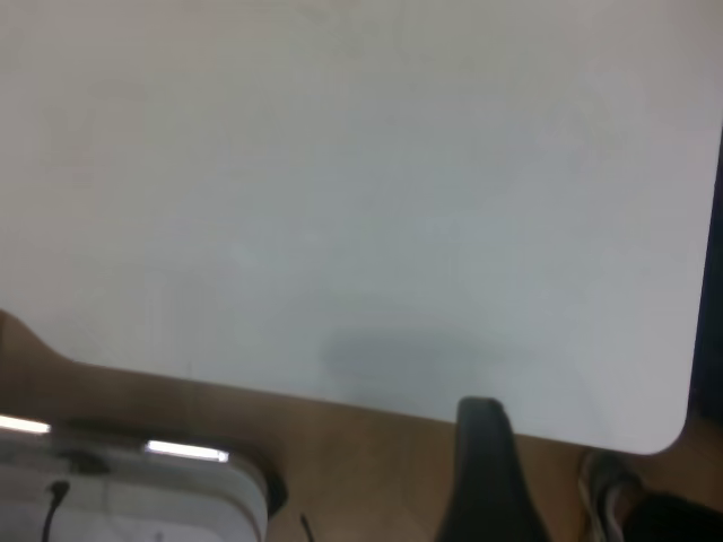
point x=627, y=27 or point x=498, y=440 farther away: point x=627, y=27
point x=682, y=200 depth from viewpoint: 46.9 cm
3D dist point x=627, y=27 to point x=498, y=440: 44.8 cm
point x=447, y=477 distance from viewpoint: 43.8 cm
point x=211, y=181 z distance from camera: 44.0 cm
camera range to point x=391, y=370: 44.1 cm
